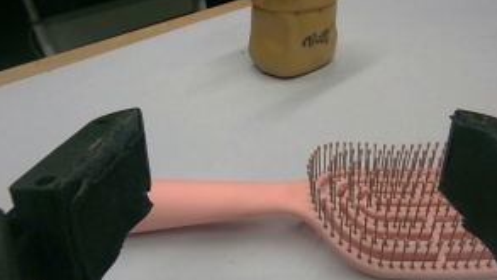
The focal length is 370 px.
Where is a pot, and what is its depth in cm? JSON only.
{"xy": [293, 22], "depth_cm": 30.7}
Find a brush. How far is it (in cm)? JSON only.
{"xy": [353, 212], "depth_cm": 17.9}
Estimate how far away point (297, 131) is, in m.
0.27
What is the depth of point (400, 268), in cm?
16.8
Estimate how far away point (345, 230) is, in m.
0.17
